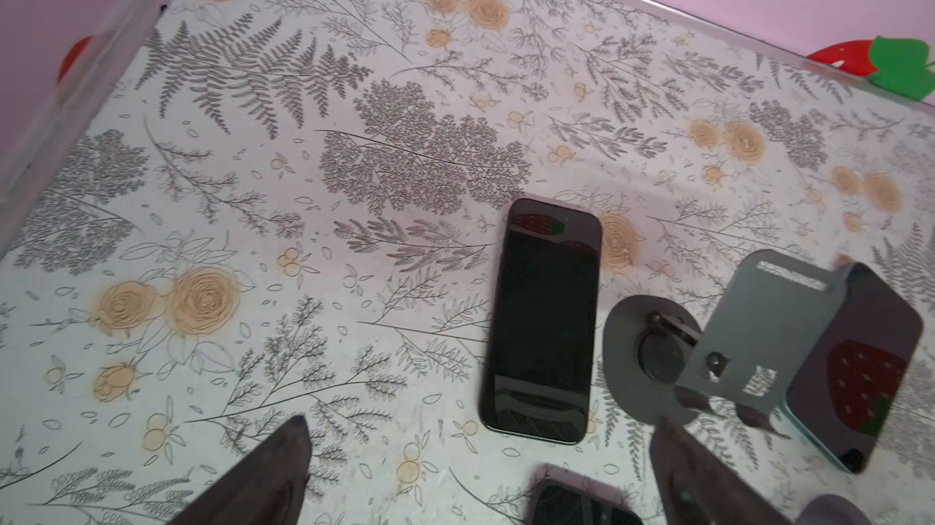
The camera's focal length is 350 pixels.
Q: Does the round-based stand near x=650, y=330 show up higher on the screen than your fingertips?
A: yes
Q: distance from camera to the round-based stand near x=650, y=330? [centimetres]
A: 24.5
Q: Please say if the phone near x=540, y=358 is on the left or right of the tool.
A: right
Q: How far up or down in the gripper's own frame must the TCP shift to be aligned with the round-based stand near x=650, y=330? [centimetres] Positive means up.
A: -8.0
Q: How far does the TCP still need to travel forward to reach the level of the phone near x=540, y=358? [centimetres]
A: 10.4
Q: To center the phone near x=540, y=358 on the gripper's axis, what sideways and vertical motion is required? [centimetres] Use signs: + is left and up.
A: -3.6, -8.2
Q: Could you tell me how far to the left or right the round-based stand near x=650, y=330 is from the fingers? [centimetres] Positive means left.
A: -11.7
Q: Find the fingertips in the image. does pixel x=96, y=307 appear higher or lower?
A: higher
